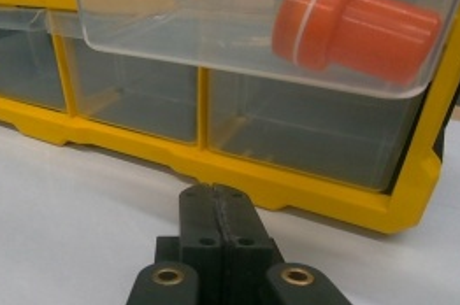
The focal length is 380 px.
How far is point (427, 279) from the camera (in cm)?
19.7
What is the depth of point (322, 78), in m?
0.11
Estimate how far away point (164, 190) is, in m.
0.27
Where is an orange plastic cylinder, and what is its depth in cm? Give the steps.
Pixel: (371, 34)
Edge pixels: (276, 20), (432, 46)
Size in pixels = √((432 - 276)² + (46 - 20)²) = 158 px
True size ≈ 3.8 cm
Depth = focal length × true size / size in pixels = 380 × 3.8 / 158 = 9.1 cm
